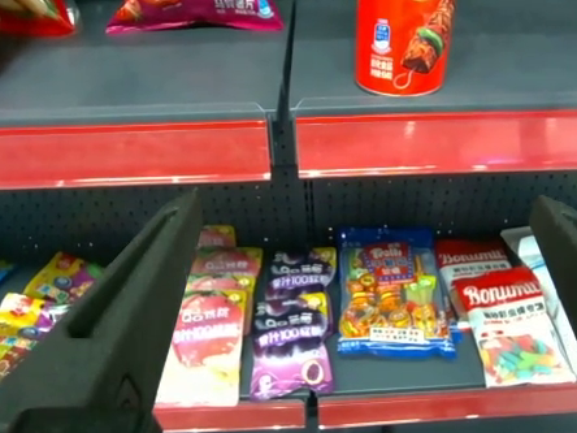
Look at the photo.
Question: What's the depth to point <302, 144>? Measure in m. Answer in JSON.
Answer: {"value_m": 0.281}

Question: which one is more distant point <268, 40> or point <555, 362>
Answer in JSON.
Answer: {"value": "point <555, 362>"}

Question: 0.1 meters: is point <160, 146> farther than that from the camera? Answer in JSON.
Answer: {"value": true}

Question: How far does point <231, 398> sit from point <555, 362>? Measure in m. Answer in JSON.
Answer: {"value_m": 0.440}

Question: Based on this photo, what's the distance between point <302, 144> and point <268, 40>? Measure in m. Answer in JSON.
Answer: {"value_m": 0.164}

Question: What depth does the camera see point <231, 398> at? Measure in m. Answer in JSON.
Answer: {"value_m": 0.558}

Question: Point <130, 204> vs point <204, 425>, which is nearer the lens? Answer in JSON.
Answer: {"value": "point <204, 425>"}

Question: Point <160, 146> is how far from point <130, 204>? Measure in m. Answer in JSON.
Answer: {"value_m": 0.468}

